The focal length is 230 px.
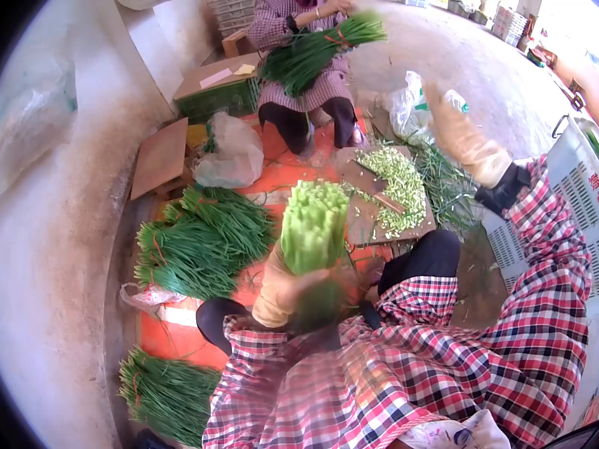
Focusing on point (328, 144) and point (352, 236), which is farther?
point (328, 144)

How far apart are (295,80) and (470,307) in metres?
1.177

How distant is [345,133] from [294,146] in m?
0.258

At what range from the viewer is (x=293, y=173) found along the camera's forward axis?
3.450 ft

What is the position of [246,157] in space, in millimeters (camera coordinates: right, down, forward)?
(-252, -311, 1025)

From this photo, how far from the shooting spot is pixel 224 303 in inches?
17.76

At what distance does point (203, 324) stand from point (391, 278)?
499 mm

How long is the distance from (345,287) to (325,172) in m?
0.528

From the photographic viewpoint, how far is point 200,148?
1228 mm

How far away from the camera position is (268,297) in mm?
342

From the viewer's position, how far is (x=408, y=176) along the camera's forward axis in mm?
801

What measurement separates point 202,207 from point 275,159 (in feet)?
1.424

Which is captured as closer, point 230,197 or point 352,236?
point 352,236

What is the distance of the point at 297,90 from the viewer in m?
0.807

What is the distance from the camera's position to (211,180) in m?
0.979

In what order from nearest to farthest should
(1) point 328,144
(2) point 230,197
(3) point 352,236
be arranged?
1. (3) point 352,236
2. (2) point 230,197
3. (1) point 328,144

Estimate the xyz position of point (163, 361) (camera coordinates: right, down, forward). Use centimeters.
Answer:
(-57.7, 55.9, 70.4)

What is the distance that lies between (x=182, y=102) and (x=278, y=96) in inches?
34.11

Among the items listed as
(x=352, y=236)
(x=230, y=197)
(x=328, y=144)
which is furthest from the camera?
(x=328, y=144)

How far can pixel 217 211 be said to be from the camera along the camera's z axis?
2.917ft

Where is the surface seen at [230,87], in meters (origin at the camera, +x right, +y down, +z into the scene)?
(-0.418, -0.792, 1.133)

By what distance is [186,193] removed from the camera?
97.6cm
